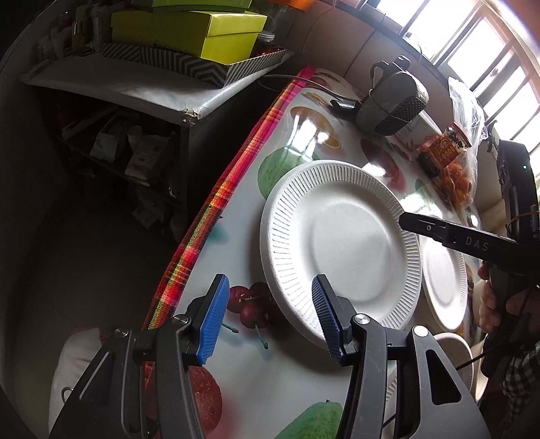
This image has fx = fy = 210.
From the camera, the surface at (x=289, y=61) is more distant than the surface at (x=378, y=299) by 11.8 inches.
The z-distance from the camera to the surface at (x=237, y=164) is 7.0 inches.
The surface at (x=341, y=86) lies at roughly 14.6 inches from the camera.
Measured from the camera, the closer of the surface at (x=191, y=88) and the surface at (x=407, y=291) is the surface at (x=407, y=291).
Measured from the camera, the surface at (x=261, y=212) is 6.4 inches away.
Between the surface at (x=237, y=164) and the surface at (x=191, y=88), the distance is 5.9 inches.
